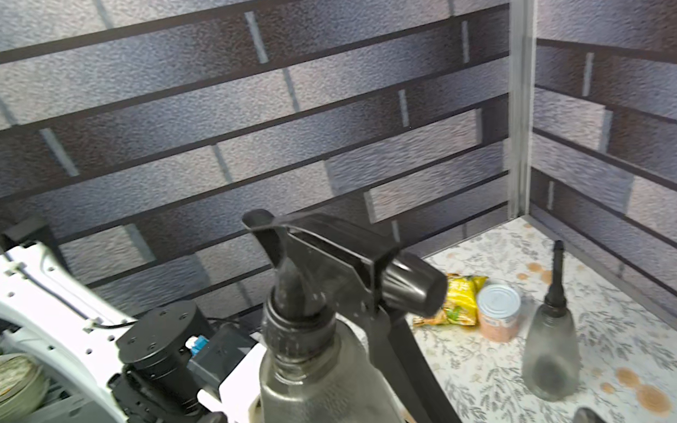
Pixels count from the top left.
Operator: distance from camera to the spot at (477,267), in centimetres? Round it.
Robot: Around 76 cm.
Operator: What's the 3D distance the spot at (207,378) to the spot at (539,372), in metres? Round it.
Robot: Estimated: 0.48 m.
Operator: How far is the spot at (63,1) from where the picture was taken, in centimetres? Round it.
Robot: It's 55 cm away.
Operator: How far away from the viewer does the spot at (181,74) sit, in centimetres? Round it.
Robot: It's about 61 cm away.
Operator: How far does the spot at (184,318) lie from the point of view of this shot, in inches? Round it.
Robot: Somewhere near 12 in.
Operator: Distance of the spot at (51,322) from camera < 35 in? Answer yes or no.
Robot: Yes.
